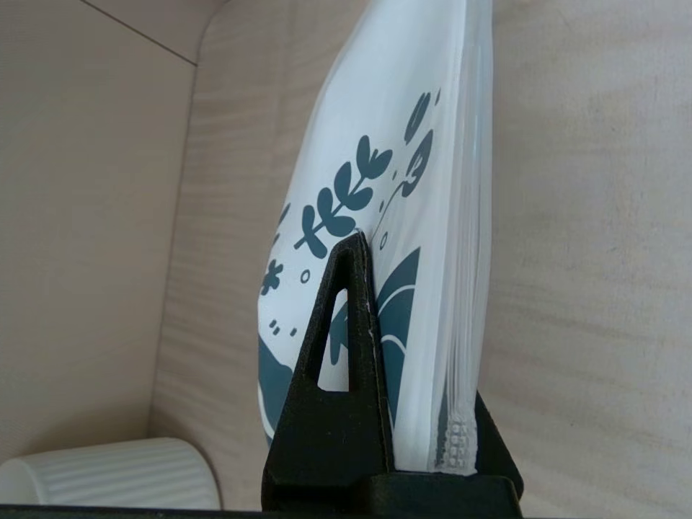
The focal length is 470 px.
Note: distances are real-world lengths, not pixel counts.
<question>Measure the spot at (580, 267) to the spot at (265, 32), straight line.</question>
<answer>Approx. 261 millimeters</answer>
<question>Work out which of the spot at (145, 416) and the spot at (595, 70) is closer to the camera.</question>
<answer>The spot at (595, 70)</answer>
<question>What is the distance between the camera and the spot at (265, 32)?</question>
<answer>Approx. 325 millimeters</answer>
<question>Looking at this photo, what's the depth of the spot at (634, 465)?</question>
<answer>Approx. 161 millimeters</answer>
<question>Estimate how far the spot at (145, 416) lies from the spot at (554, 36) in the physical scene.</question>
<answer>Approx. 335 millimeters</answer>
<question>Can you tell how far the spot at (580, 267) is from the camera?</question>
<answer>Approx. 183 millimeters</answer>
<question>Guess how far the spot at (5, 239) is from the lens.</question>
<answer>Approx. 262 millimeters</answer>
